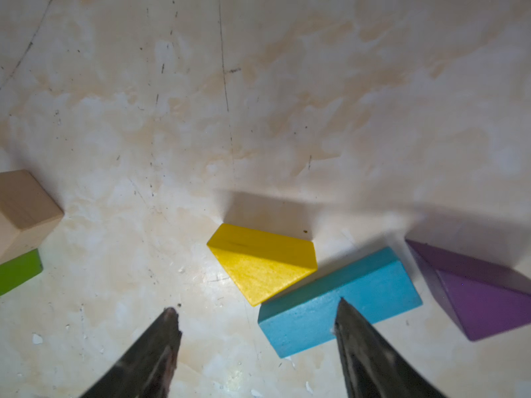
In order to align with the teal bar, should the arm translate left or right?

Right

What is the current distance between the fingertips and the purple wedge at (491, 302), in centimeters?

10.8 centimetres

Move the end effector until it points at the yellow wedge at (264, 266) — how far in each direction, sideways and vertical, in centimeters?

Right 0.2 centimetres and up 0.5 centimetres

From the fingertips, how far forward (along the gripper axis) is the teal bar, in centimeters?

2.7 centimetres

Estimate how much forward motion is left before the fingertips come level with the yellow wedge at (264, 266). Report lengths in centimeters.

2.5 centimetres

